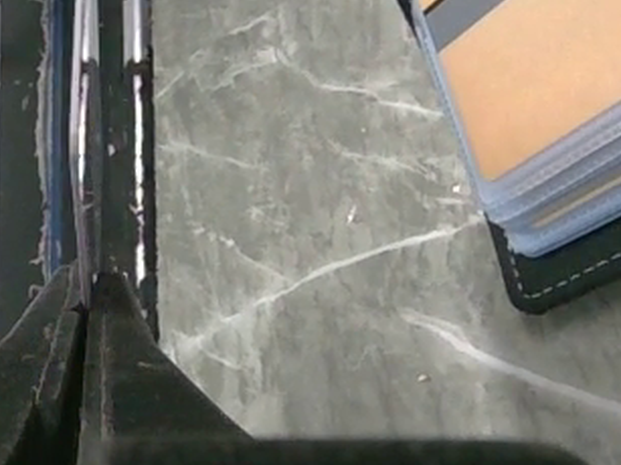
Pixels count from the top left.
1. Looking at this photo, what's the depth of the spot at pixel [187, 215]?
~29.0 cm
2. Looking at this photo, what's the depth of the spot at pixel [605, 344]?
~18.7 cm
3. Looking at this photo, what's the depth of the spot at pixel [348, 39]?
~24.4 cm
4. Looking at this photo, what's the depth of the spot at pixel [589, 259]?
~18.0 cm
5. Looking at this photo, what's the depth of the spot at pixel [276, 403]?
~25.2 cm
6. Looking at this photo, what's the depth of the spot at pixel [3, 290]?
~37.7 cm
